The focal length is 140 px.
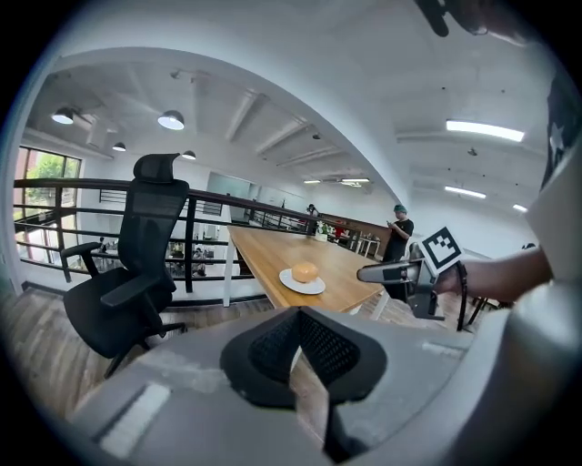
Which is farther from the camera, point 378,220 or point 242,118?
point 378,220

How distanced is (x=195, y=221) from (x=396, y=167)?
13.908ft

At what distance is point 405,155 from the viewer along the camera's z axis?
2.828 meters

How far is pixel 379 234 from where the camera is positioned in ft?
16.764

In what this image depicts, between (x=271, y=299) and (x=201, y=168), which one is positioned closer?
(x=271, y=299)

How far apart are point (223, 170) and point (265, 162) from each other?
2.164 meters

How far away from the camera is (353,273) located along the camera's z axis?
0.650 m

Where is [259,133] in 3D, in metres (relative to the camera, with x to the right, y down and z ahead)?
(-1.265, -3.834, 4.408)

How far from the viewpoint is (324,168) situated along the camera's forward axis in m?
5.725

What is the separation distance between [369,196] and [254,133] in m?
5.332

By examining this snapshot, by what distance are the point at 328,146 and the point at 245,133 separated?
3.264 m

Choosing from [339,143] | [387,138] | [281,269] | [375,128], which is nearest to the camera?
[281,269]

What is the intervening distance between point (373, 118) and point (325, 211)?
4949 millimetres

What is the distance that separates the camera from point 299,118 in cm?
295.9

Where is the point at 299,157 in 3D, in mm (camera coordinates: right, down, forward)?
(264, -3204, 5189)

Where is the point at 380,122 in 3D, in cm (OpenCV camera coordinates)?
(173.7, -224.1, 199.6)

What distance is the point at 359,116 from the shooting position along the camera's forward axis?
65.52 inches

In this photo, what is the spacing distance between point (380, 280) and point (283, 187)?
742.0cm

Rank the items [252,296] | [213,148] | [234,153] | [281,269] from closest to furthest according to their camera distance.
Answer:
[281,269], [252,296], [213,148], [234,153]

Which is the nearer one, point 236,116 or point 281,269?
point 281,269

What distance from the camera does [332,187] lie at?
6516mm

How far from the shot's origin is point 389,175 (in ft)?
8.408

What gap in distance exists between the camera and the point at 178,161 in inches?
172.62
